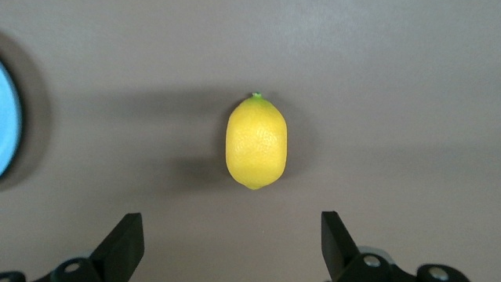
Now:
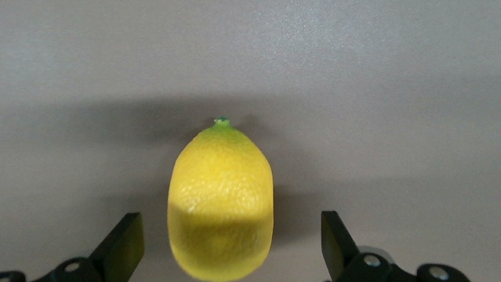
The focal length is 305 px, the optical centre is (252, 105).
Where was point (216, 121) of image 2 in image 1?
[253, 94]
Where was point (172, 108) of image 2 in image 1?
[224, 85]
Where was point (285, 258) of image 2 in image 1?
[294, 185]
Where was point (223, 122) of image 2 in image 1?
[257, 94]
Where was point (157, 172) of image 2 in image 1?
[213, 126]
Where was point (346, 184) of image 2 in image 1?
[335, 138]
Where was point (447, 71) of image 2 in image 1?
[404, 66]
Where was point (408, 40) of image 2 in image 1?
[379, 45]
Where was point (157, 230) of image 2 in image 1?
[212, 164]
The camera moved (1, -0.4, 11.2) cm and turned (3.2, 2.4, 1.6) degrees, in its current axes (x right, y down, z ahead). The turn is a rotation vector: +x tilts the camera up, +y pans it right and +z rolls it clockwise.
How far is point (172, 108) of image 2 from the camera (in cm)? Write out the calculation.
In image 1: (224, 85)
Lens distortion: small
Corrected for the turn = (224, 85) rotated by (-3.2, -2.4, -1.6) degrees = (211, 103)
Shift in x = 211 - 172 = 39 px
Pixels from centre = 211 - 252 = -41 px
Depth = (focal length * move right - pixels from centre * move ahead) / shift = (305 * 1 - (-41) * 11.2) / 39 = (305 - (-459.2)) / 39 = 764.2 / 39 = 19.6 cm
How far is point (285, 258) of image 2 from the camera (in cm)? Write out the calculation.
In image 1: (294, 185)
Lens distortion: small
Corrected for the turn = (294, 185) rotated by (-3.2, -2.4, -1.6) degrees = (284, 202)
Shift in y = 202 - 258 = -56 px
Pixels from centre = 202 - 105 = 97 px
Depth = (focal length * move down - pixels from centre * move ahead) / shift = (305 * (-0.4) - 97 * 11.2) / (-56) = (-122 - 1086.4) / (-56) = -1208.4 / (-56) = 21.6 cm
